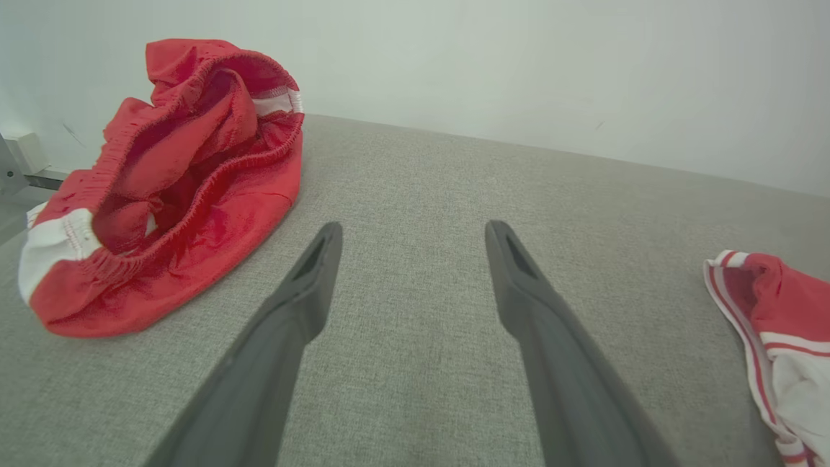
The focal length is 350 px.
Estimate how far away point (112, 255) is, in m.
0.17
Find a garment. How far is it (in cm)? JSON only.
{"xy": [154, 219], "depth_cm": 20.9}
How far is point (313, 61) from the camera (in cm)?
57.7
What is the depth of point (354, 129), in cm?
41.6
